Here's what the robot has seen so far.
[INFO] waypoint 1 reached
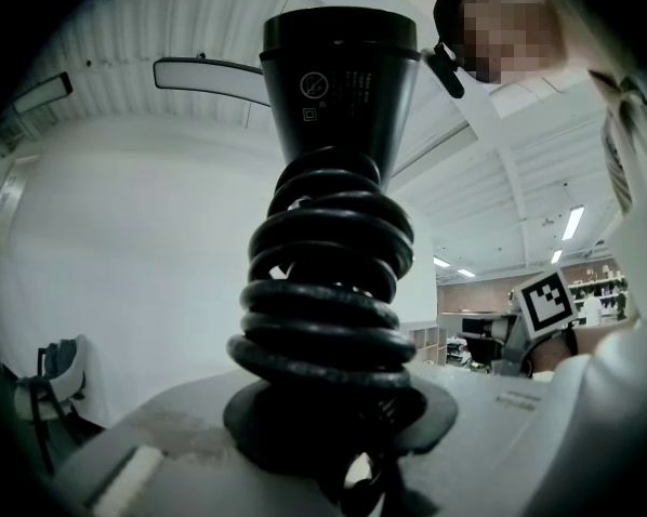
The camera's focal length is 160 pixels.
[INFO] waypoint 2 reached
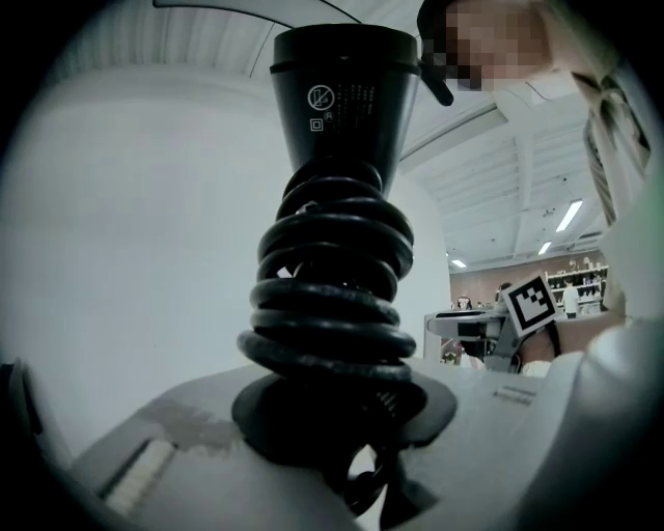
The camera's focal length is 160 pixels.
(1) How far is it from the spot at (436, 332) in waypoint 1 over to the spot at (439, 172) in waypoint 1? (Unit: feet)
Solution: about 5.8 feet
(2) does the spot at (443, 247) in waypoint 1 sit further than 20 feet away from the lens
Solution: no
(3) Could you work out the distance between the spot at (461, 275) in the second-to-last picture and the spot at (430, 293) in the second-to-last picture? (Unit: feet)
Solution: about 10.6 feet
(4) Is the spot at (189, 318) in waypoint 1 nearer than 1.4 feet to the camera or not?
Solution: no
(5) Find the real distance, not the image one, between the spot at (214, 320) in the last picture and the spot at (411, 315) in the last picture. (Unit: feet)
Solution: about 4.0 feet
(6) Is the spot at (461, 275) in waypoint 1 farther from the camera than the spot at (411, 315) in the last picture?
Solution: yes
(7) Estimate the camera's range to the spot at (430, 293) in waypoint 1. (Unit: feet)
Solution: about 5.9 feet
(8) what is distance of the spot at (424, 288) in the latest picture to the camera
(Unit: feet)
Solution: about 4.3 feet
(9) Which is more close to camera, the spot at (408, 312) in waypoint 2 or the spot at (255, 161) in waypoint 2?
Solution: the spot at (255, 161) in waypoint 2
